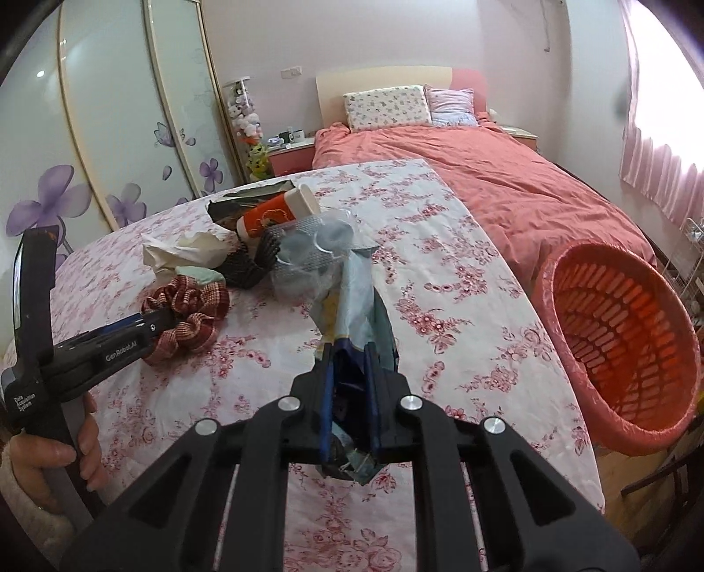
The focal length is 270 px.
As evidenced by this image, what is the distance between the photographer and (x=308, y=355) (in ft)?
0.629

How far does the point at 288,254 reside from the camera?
0.715 feet

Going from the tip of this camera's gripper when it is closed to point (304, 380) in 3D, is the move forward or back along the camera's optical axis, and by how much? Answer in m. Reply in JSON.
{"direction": "back", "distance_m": 0.037}

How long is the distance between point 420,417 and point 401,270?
18.2 centimetres

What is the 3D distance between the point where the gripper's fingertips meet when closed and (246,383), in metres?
0.097

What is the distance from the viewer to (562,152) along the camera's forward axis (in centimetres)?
203.0

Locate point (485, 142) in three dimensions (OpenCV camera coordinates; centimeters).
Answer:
(88.4, -94.9, 142.6)

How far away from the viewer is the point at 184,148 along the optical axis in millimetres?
1396

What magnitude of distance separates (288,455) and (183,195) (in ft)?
6.221

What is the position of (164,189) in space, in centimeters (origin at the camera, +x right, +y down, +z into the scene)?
(-112.2, -59.3, 127.1)

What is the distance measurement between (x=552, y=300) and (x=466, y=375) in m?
0.127

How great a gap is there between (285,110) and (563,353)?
253.5 cm

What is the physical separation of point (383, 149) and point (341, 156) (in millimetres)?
248

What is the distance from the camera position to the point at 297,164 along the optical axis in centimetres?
198.1

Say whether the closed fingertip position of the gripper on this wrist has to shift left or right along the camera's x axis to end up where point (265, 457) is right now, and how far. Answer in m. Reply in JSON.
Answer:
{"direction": "left", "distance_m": 0.023}

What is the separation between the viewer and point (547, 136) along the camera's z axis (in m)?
2.013

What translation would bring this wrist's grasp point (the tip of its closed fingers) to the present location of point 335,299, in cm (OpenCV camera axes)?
(-0.8, -3.1, 0.8)

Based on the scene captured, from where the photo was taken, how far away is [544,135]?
201.7cm

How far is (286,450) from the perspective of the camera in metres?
0.065

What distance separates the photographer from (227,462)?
0.205 ft

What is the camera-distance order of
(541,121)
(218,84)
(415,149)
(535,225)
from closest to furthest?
(535,225) → (415,149) → (218,84) → (541,121)

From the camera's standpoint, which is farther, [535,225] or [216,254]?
[535,225]

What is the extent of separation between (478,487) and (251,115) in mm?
2491

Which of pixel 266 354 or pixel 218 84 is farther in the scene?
pixel 218 84

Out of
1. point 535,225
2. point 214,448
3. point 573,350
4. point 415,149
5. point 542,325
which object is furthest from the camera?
point 415,149

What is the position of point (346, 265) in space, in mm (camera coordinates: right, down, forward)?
(-2, -11, 139)

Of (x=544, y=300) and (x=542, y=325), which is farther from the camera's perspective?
(x=544, y=300)
